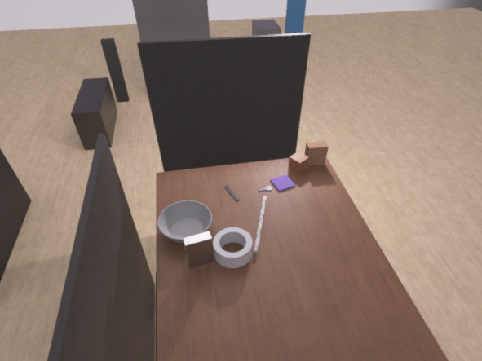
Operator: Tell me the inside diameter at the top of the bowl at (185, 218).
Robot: Approximately 0.155 m.
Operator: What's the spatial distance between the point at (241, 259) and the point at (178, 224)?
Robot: Approximately 0.254 m.
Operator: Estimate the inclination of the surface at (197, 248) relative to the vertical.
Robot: Approximately 0 deg.
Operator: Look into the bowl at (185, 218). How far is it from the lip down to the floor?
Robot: Approximately 0.048 m.
